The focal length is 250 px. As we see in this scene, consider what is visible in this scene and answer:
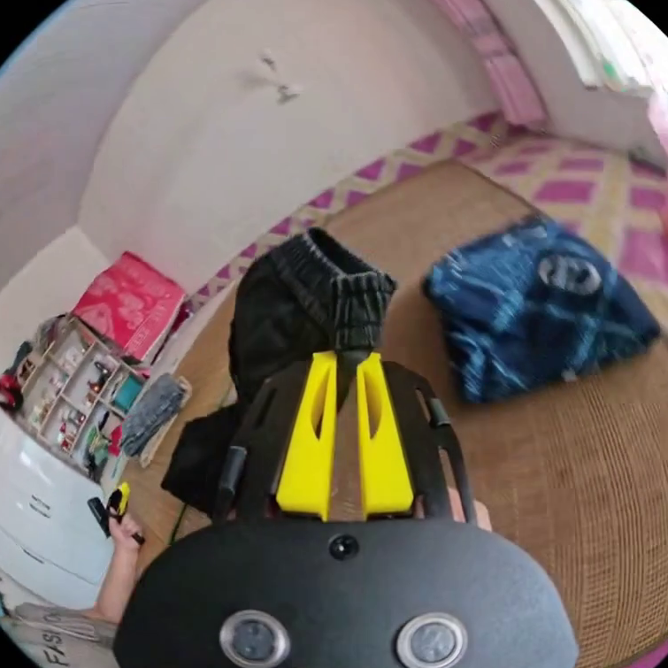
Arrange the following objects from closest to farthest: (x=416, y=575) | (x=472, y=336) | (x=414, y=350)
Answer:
1. (x=416, y=575)
2. (x=472, y=336)
3. (x=414, y=350)

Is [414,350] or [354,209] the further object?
[354,209]

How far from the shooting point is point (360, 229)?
1.358 meters

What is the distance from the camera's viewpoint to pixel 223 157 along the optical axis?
1.998 meters

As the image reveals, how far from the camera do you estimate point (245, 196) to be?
89.23 inches

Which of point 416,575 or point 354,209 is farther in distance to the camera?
point 354,209

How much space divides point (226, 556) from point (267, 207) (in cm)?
270.0

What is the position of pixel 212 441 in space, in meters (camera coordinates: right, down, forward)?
(-0.401, 0.339, 0.716)

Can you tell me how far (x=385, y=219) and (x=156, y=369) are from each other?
315.2 cm

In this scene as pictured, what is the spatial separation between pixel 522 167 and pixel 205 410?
71.01 inches

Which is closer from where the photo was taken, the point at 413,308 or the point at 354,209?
the point at 413,308

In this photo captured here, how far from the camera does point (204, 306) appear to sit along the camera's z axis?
3223 mm

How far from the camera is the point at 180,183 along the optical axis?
2224mm

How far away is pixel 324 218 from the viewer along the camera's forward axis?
2.212m

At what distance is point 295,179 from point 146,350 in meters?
2.724

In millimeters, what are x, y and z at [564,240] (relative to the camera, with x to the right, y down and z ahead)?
(476, -214, 372)

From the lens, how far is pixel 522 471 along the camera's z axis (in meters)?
0.248

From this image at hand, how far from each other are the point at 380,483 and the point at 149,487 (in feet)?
4.390

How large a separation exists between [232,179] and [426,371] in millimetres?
2621

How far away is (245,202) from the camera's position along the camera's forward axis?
2.310 metres

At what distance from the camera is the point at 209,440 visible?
2.404ft

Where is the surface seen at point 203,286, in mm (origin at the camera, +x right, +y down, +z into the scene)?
(-1795, -684, 3212)

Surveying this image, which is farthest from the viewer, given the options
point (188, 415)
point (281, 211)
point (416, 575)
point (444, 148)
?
point (281, 211)
